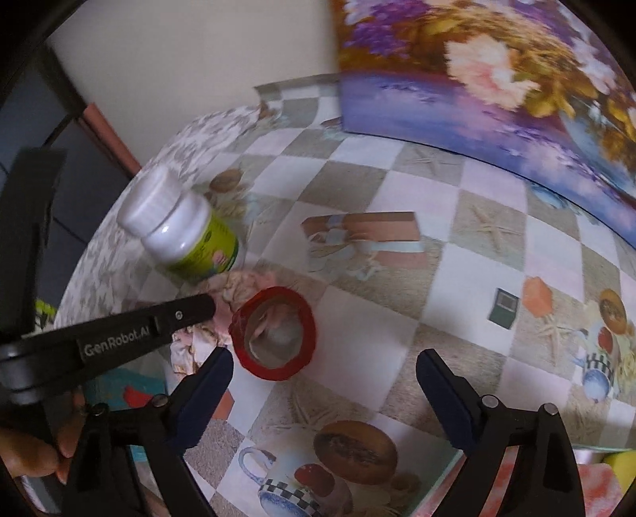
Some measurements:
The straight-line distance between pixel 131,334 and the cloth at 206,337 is 84 millimeters.
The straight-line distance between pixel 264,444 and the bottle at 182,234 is 148 millimeters.
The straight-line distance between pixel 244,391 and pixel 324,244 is 125 millimeters.
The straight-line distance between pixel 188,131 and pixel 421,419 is 638 millimeters.
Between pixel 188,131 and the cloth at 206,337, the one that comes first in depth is the cloth at 206,337.
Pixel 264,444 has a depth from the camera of 133 millimeters.
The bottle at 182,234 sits 137 millimeters from the camera.
